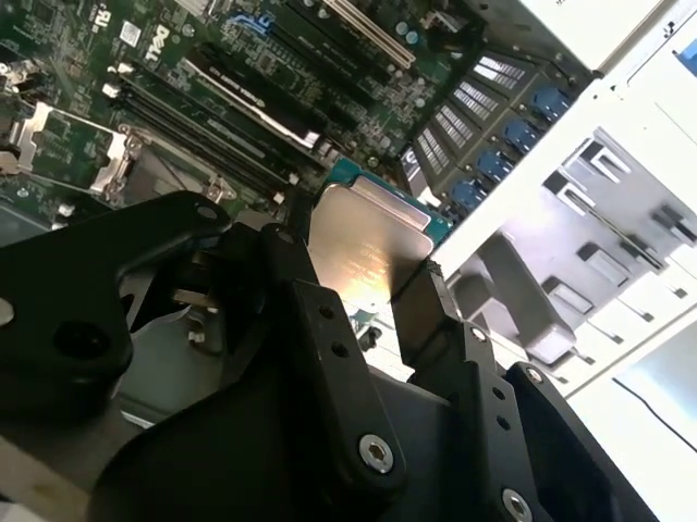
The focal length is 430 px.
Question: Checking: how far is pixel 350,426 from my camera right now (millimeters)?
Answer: Close to 64 millimeters.

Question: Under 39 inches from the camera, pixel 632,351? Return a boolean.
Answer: true

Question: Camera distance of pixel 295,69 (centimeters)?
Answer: Looks like 31.6 centimeters.

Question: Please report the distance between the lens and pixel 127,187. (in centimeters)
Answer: About 36.0 centimeters from the camera.

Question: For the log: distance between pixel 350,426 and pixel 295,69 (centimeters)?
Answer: Close to 30.5 centimeters.

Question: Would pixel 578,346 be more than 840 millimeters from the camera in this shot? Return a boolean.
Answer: false

